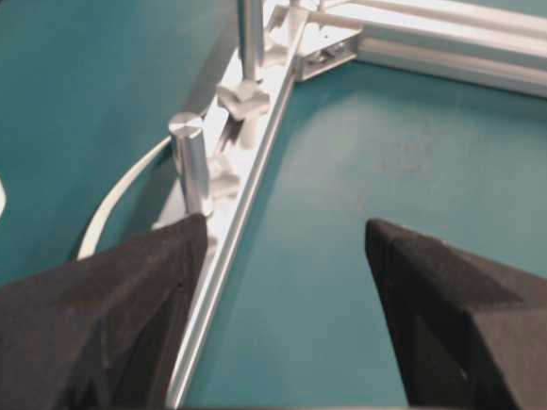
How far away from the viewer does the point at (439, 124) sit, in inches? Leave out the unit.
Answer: 12.5
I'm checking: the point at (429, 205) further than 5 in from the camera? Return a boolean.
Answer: true
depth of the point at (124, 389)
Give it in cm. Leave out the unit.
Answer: 11.9
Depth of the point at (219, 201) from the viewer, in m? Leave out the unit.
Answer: 0.248
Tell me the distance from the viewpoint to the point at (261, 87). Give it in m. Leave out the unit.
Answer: 0.287
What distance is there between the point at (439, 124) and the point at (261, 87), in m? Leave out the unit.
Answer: 0.100
